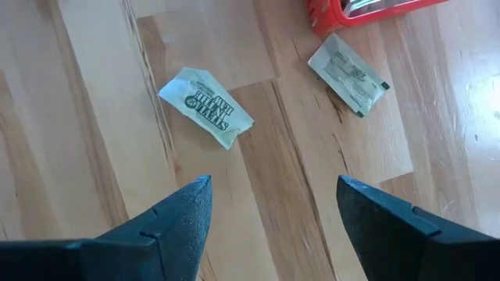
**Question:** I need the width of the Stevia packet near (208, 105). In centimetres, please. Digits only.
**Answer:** 3.1

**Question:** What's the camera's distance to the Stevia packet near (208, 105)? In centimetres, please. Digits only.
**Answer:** 17.2

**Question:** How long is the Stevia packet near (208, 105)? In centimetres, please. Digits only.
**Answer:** 5.9

